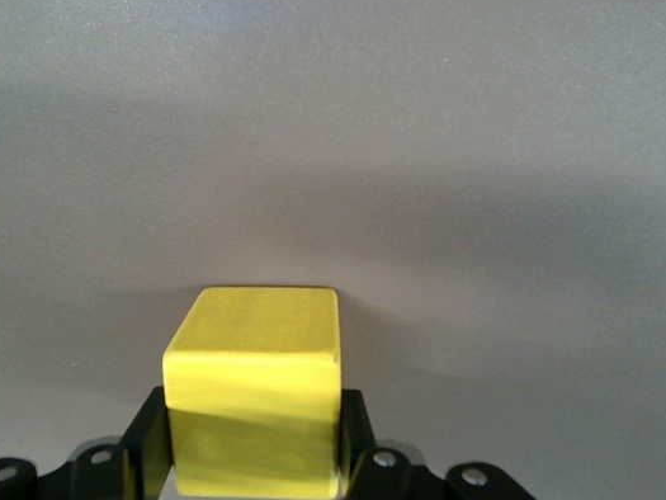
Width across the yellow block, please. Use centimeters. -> 4.8
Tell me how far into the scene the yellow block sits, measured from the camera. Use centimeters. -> 13.3
